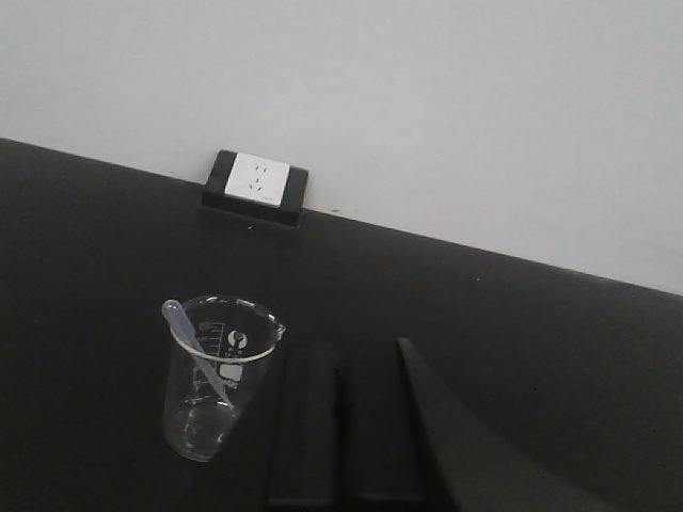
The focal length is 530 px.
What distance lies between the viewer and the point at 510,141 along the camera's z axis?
2.755 ft

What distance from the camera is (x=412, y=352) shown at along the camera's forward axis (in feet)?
0.362

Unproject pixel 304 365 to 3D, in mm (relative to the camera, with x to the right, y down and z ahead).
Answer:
(-7, 25, 104)

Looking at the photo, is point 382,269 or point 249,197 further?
point 249,197

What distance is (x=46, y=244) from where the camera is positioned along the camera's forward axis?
597 mm

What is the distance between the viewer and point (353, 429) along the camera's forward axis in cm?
8.7

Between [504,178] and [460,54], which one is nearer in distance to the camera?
[460,54]

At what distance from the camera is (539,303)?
765 millimetres

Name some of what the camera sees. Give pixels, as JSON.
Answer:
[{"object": "beaker", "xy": [219, 372]}]

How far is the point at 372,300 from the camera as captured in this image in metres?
0.657

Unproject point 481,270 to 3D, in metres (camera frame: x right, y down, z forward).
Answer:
(0.222, 0.049, 0.826)

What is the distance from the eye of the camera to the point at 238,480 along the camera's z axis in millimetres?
73

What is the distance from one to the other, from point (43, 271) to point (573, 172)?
2.509ft

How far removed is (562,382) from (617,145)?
1.448ft

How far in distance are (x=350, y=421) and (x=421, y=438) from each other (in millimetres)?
14

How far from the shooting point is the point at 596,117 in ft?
2.700

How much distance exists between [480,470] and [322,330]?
50.6 centimetres

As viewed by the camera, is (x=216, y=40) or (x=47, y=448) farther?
(x=216, y=40)
